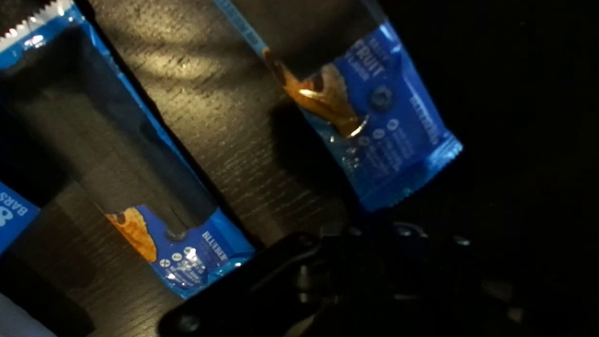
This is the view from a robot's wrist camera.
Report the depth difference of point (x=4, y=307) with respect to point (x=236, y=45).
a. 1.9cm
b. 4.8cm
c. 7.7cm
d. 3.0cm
b.
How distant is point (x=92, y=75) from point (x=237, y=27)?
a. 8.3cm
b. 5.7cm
b.
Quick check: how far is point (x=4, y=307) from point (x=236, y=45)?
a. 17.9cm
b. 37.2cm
a.
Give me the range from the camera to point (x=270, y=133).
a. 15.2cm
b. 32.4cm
a.
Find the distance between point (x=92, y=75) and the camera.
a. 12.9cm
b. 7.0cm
a.
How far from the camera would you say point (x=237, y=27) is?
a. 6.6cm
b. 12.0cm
b.
